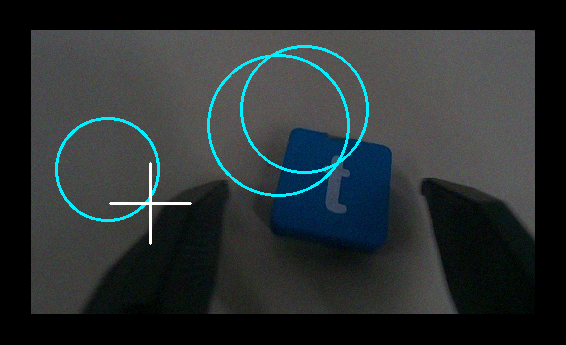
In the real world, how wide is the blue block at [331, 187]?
3.0 centimetres
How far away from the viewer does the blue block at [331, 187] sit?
9.6 centimetres
